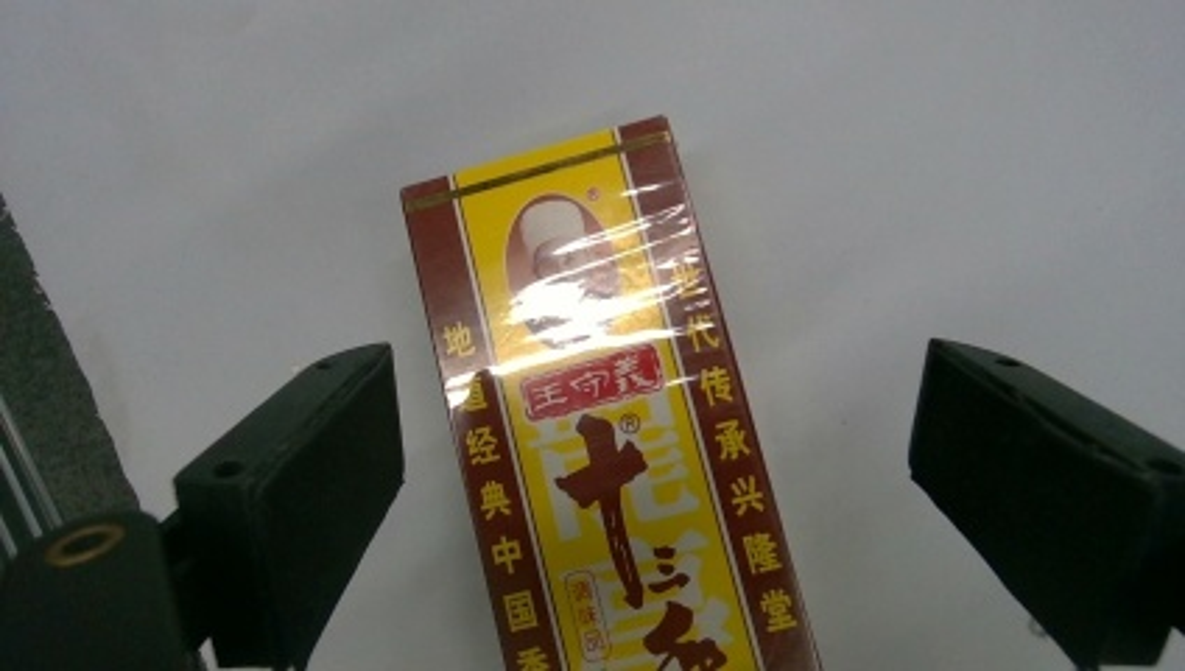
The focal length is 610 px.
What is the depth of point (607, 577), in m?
0.114
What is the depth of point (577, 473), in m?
0.117
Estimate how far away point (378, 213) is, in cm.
15.3
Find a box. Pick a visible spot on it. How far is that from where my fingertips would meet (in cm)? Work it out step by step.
Where the fingertips would meet: at (644, 375), depth ≈ 11.4 cm
Box: at (635, 552), depth ≈ 11.5 cm
Forward = object depth - fingertip depth = 11.5 - 11.4 = 0.1 cm
Right of the fingertips ≈ -0.2 cm
Down from the fingertips ≈ 3.3 cm
Distance = √(forward² + right² + down²) = √(0.1² + (-0.2)² + 3.3²) = 3.3 cm
